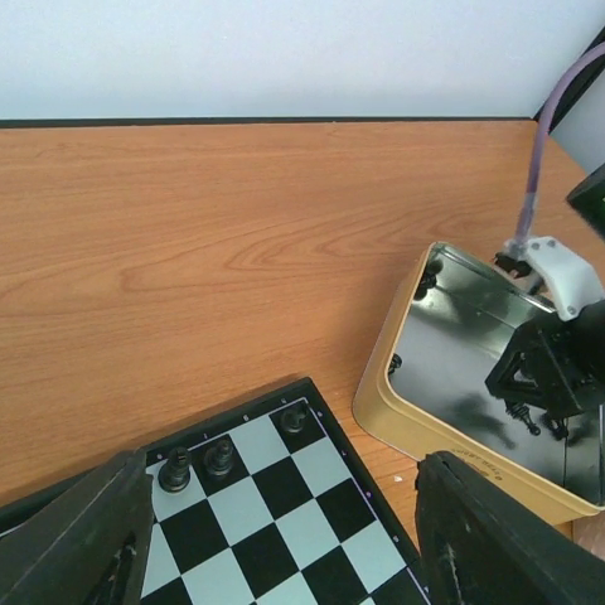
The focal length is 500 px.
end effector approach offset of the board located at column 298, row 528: 15 centimetres
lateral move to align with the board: right 1 centimetre
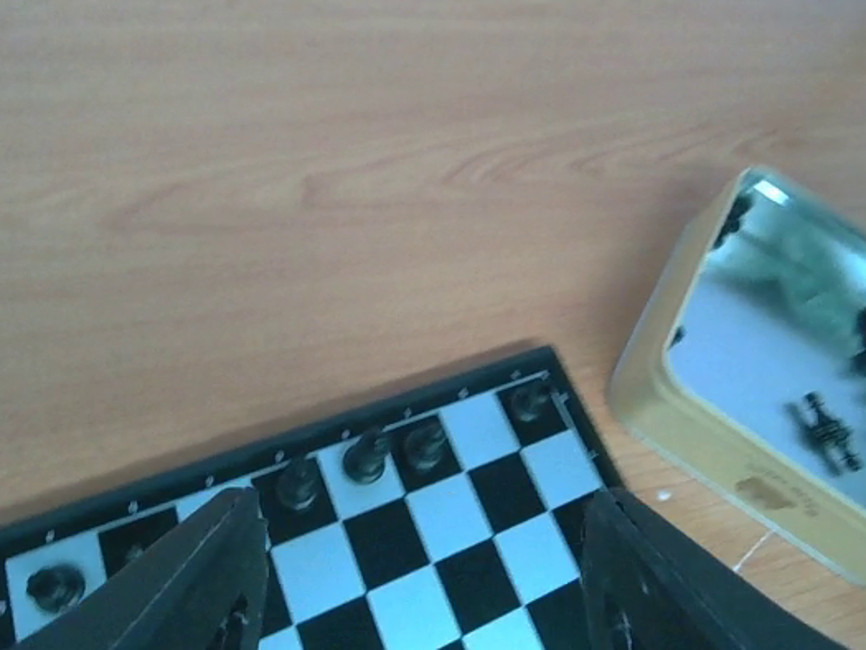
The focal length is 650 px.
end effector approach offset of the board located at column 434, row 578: 13 centimetres
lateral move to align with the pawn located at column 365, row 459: left 3 centimetres
